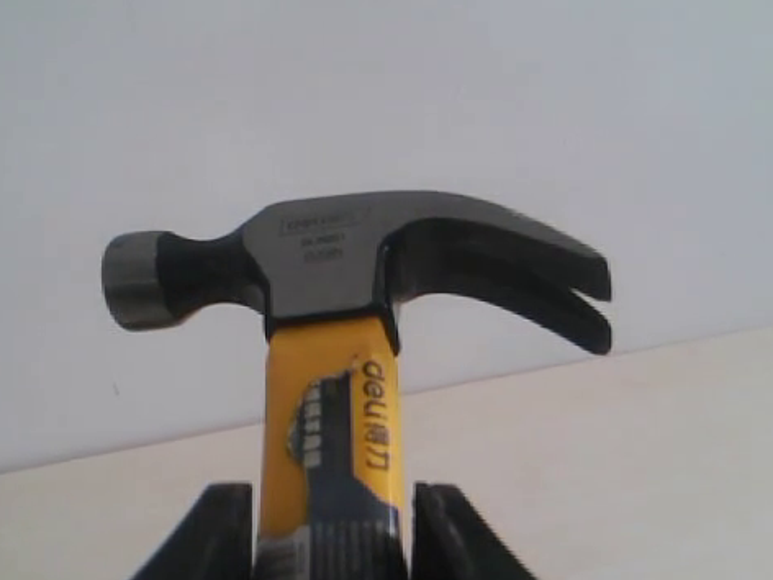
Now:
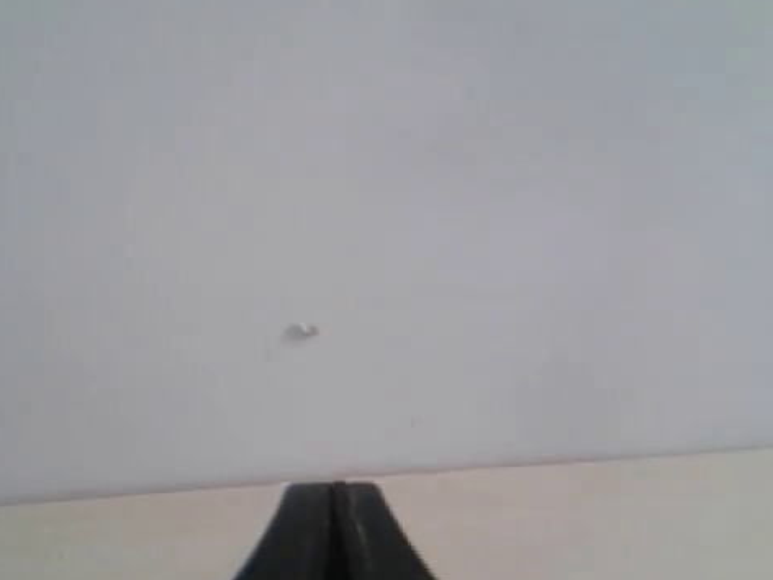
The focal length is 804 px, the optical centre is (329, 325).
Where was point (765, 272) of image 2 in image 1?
[530, 177]
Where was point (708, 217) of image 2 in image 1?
[458, 111]
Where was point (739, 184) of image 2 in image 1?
[493, 68]
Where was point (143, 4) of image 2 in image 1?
out of view
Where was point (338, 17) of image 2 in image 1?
out of view
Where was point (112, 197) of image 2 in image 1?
out of view
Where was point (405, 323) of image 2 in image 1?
[73, 266]
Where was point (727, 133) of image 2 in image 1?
[475, 0]
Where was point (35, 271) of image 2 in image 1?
out of view
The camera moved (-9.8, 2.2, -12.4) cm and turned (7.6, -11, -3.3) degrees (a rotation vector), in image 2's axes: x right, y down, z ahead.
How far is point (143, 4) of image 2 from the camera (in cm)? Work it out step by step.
In image 1: out of view, so can't triangulate
Depth ≈ 40.2 cm
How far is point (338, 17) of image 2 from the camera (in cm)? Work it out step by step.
In image 1: out of view, so can't triangulate
Depth ≈ 42.6 cm
